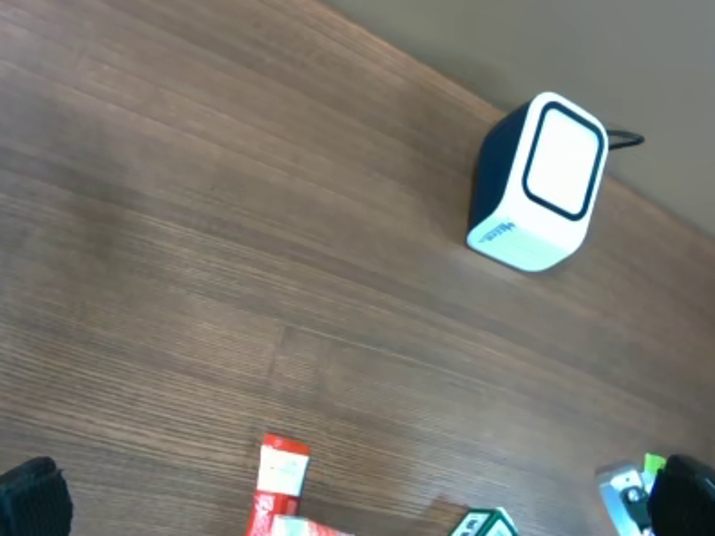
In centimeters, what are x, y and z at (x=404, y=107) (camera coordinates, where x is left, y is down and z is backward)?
(-4.1, -13.8, -50.8)

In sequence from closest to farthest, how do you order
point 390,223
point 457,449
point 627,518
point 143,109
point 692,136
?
point 627,518 → point 143,109 → point 457,449 → point 390,223 → point 692,136

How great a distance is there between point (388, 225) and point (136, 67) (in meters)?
0.210

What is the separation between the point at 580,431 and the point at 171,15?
18.11 inches

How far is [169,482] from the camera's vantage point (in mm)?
329

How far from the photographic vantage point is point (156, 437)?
0.333m

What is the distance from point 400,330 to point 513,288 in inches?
5.02

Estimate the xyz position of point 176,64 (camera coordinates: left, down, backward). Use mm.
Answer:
(126, -142, -413)

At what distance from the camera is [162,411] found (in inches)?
13.32

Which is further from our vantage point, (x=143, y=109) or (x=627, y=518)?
(x=143, y=109)

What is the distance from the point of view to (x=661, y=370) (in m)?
0.572

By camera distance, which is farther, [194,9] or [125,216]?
[194,9]

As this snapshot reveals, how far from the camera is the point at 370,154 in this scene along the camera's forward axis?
47.4 centimetres

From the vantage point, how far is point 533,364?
19.30 inches

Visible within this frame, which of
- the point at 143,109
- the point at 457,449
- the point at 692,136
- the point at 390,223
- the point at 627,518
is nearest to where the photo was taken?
the point at 627,518

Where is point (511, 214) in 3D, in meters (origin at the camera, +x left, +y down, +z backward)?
(-0.119, -0.041, -0.452)

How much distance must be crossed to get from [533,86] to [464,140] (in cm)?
8.7

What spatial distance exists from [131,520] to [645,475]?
0.280m

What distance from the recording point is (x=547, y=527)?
44.7 centimetres

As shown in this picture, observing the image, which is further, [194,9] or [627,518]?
[194,9]

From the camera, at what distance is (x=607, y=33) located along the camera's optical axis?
485 millimetres

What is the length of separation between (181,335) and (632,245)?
47.2 cm

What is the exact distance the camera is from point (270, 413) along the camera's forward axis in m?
0.369
